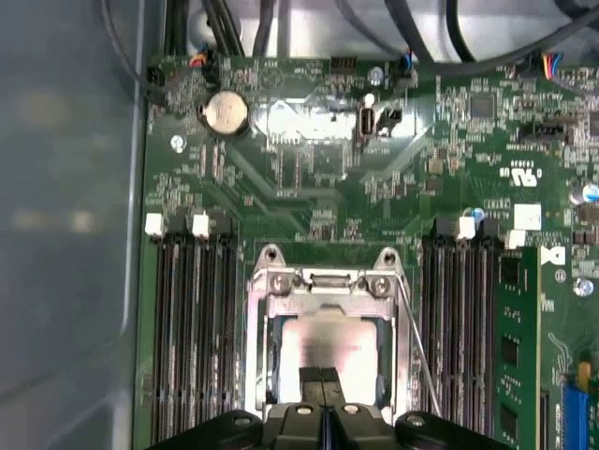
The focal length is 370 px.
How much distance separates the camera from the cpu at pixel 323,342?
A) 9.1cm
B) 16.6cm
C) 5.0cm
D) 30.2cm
B)
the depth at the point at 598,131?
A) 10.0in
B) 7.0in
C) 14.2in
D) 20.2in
B)
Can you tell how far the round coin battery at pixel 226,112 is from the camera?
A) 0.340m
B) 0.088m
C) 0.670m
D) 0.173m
D)
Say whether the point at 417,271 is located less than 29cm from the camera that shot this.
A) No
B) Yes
B)
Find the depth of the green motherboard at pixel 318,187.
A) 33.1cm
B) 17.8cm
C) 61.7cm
B)
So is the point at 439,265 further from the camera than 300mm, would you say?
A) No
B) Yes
A)
